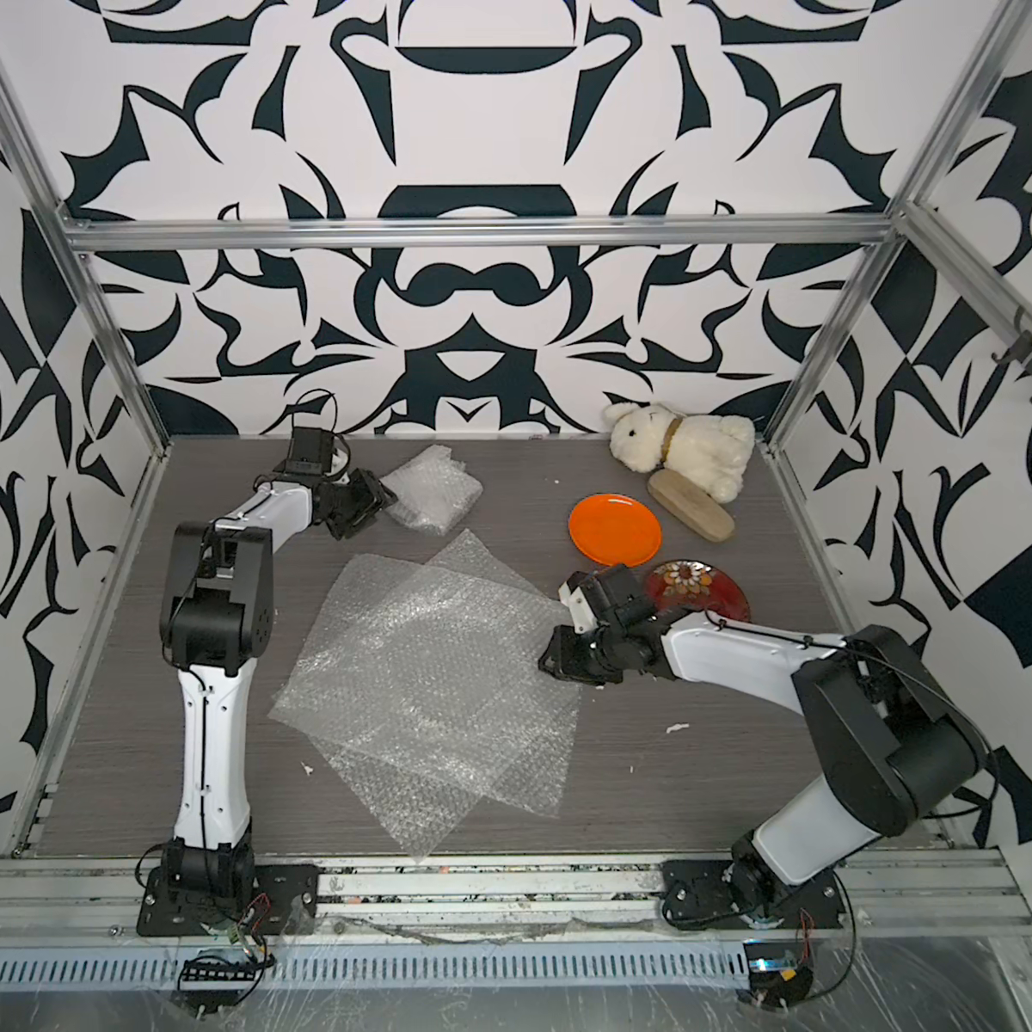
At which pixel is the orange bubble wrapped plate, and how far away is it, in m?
(616, 530), 1.088 m
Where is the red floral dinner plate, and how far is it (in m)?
(678, 582), 1.030 m
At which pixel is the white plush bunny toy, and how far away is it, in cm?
(710, 451), 109.3 cm
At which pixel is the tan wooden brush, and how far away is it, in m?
(693, 506), 1.092 m
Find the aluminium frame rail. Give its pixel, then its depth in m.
(598, 224), 0.963 m
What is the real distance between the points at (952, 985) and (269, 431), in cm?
124.3
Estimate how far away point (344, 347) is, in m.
1.117
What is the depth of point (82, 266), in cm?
97.0
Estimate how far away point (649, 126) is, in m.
0.856
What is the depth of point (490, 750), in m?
0.852
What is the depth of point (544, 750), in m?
0.860
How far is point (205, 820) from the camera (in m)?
0.645
